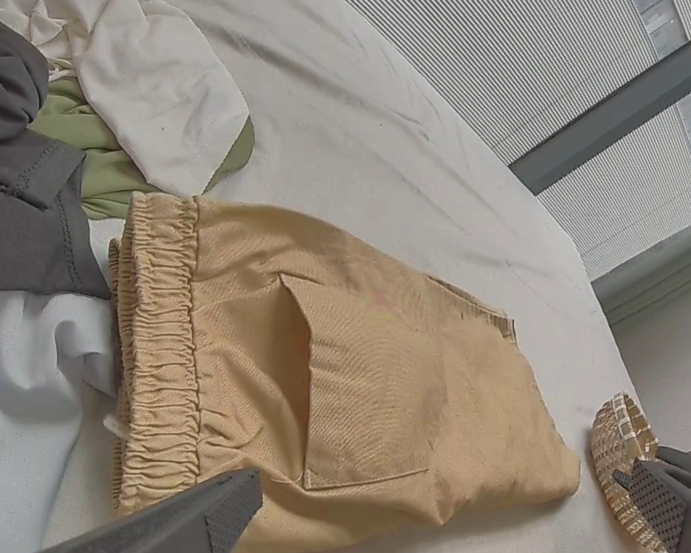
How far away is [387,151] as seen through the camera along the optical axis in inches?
20.90

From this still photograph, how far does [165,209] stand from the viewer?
0.610ft

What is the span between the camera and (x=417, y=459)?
0.223 m

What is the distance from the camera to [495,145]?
133.1 cm

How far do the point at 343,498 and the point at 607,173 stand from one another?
1559 mm

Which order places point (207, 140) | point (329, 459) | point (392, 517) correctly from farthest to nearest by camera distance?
point (207, 140) → point (392, 517) → point (329, 459)

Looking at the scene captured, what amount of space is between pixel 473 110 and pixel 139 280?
1.320 metres

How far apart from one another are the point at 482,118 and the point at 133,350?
136.2 centimetres

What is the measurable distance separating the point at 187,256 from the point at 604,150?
145.8 centimetres

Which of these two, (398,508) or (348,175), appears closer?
(398,508)

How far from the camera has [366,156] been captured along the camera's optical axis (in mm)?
479

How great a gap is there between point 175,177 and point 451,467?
26.5 centimetres

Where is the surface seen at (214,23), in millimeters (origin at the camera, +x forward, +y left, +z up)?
(387, 152, 269)

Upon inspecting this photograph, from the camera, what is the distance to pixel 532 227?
1.000m

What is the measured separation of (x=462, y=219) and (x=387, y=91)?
0.299 m

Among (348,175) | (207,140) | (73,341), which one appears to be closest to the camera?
(73,341)

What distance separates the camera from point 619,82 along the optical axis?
1097 mm

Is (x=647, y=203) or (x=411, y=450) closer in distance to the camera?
(x=411, y=450)

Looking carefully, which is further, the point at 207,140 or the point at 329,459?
the point at 207,140

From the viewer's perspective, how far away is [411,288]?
0.331 metres

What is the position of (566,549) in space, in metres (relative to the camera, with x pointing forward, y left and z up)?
(0.333, -0.226, -0.305)

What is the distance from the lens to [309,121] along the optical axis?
1.403 ft

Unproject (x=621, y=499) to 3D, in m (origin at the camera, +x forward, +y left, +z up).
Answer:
(0.407, -0.358, -0.311)
